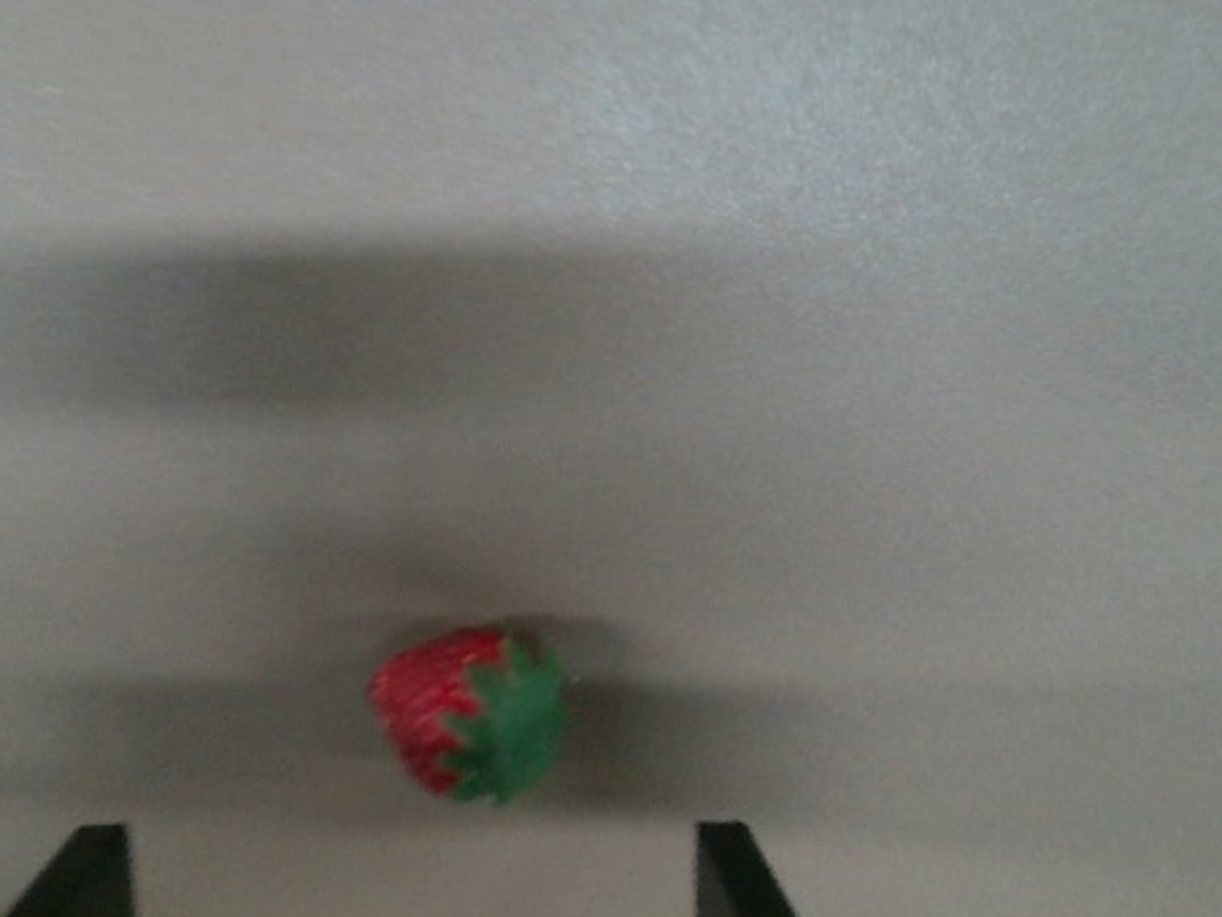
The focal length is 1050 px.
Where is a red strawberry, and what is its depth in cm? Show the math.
Position in the image: (474, 715)
Edge pixels: (401, 751), (561, 677)
Apparent span = √((561 − 401)² + (751 − 677)²) = 176 px
Physical span ≈ 3.3 cm
Distance = focal length × physical span / apparent span = 1050 × 3.3 / 176 = 19.7 cm
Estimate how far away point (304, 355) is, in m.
0.19
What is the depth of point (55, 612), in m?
0.21
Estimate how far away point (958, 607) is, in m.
0.20
